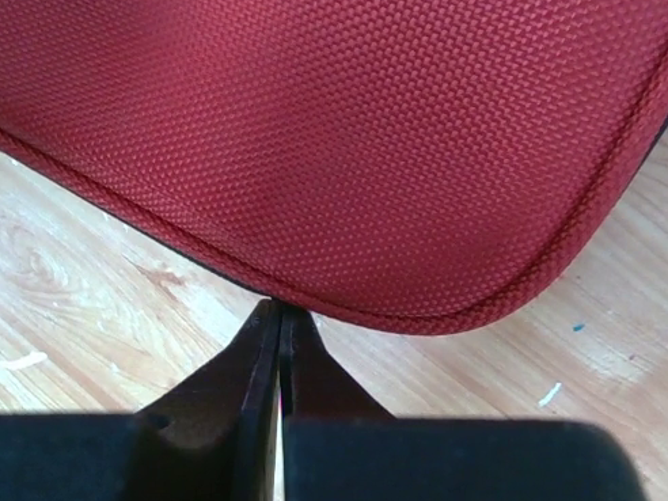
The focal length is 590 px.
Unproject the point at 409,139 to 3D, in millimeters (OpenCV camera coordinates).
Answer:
(14, -21, 110)

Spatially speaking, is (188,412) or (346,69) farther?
(346,69)

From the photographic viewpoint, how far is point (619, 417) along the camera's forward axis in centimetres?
21.6

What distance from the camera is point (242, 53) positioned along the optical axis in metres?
0.11

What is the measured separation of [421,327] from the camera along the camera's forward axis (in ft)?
0.41

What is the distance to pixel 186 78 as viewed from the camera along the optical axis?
111mm

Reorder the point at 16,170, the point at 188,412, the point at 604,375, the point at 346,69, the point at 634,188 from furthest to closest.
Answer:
the point at 16,170, the point at 604,375, the point at 634,188, the point at 346,69, the point at 188,412

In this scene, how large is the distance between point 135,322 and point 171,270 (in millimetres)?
34

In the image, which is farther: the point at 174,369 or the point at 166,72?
the point at 174,369

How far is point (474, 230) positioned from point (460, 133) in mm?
19

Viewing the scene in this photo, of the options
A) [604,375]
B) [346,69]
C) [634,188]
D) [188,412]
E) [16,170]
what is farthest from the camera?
[16,170]

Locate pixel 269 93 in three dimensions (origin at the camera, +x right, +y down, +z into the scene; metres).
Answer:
(-0.012, -0.030, 0.110)

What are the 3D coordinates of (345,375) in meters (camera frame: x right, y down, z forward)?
(0.002, 0.020, 0.095)

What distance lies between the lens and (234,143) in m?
0.11

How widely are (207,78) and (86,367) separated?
20.8cm

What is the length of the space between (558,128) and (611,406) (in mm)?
142

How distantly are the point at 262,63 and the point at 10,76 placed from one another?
2.09 inches

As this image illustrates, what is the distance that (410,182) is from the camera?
0.369 ft

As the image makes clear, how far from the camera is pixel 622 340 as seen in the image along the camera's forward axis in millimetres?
207

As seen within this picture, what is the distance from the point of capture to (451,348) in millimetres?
223

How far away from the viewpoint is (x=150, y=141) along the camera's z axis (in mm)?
114

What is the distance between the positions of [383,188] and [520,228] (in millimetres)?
29

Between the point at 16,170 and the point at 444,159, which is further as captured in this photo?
the point at 16,170
